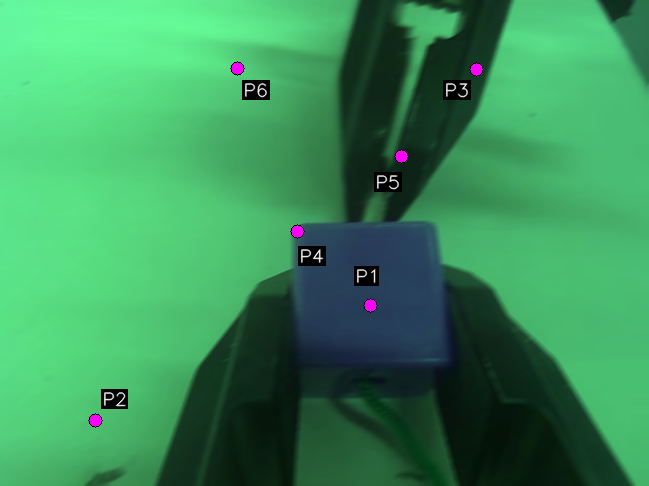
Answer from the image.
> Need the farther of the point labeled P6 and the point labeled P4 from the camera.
the point labeled P6
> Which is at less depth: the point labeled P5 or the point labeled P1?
the point labeled P1
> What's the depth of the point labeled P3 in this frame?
approx. 9.2 centimeters
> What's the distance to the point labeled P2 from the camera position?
approx. 8.2 centimeters
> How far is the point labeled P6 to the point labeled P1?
approx. 10.9 centimeters
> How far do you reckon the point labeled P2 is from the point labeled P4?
approx. 5.8 centimeters
